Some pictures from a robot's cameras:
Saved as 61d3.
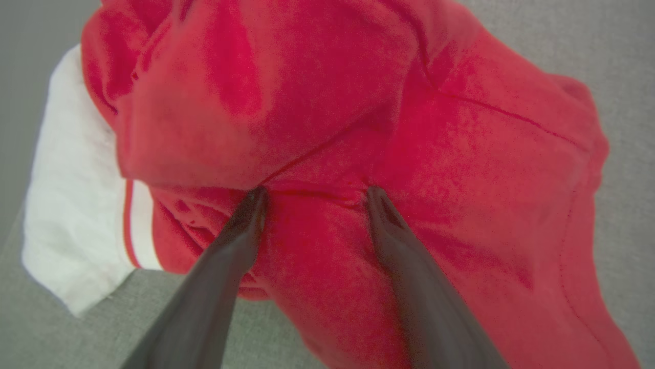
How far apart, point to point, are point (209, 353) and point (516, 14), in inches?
7.7in

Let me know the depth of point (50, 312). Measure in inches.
5.0in

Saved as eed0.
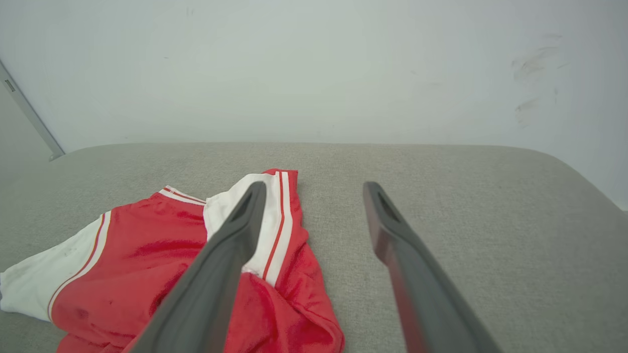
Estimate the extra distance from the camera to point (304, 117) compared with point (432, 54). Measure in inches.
4.9in

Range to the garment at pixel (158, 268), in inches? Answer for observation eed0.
8.3in

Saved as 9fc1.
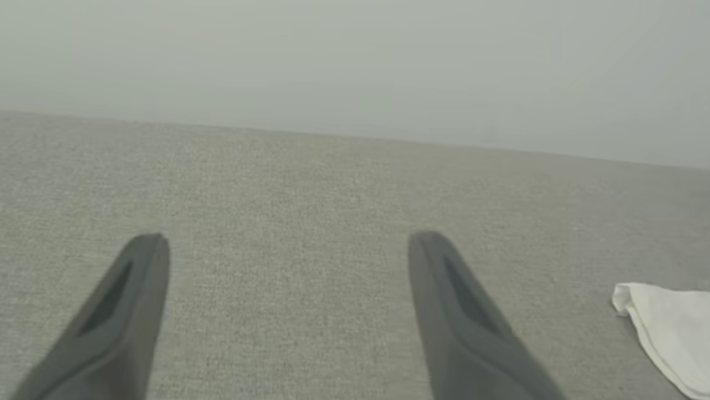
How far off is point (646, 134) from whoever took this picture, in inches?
27.9in

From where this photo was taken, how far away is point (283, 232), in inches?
13.1in

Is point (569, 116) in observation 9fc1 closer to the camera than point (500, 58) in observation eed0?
No

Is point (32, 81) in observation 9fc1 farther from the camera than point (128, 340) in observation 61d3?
Yes

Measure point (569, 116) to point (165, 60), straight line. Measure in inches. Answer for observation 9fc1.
17.0in

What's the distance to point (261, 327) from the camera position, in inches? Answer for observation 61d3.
4.5in

